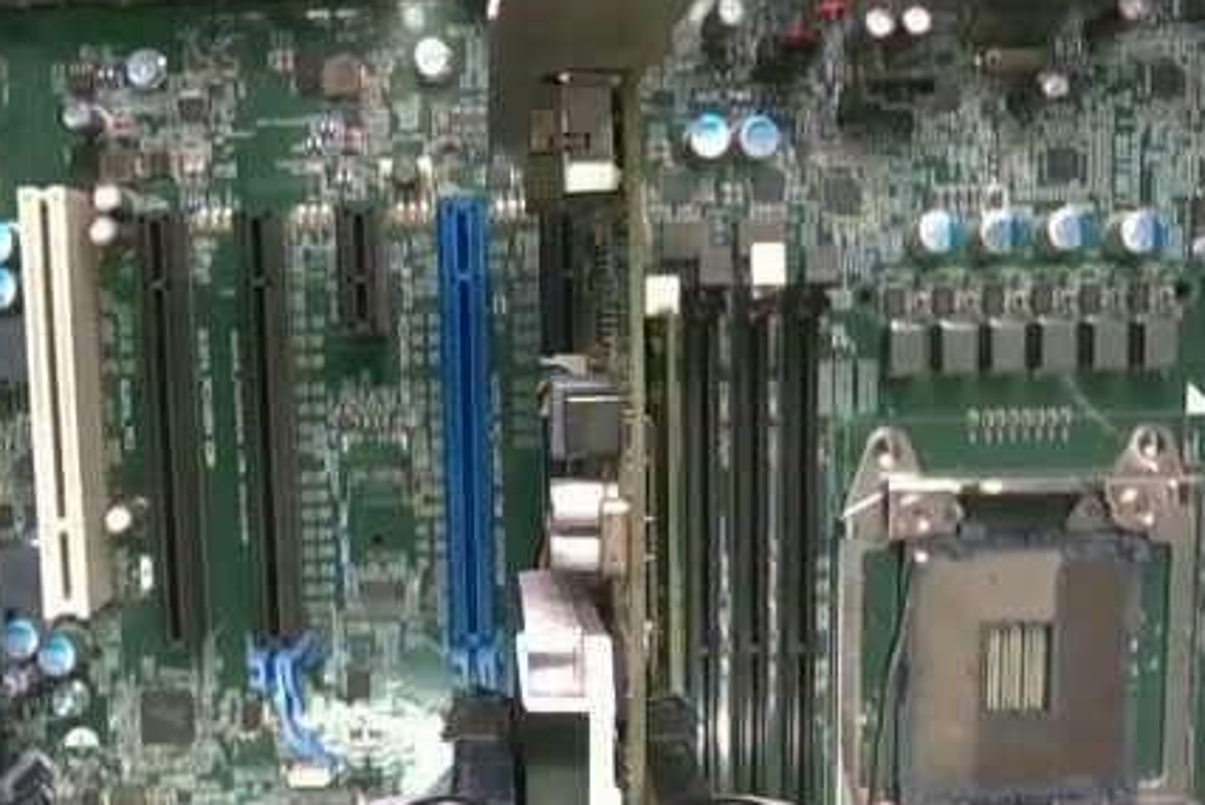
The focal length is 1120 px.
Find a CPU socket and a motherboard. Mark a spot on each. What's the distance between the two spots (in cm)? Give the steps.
CPU socket: at (1014, 665), depth ≈ 23.7 cm
Motherboard: at (354, 436), depth ≈ 23.3 cm
Offset in the image plane ≈ 14.9 cm
Depth offset = 23.7 − 23.3 = 0.4 cm
Straight-line distance = √(offset in the image plane² + depth offset²) = √(14.9² + 0.4²) = 14.9 cm
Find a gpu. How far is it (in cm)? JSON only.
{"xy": [562, 792], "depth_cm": 12.7}
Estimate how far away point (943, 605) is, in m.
0.23
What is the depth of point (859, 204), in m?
0.23
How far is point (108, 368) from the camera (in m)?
0.23
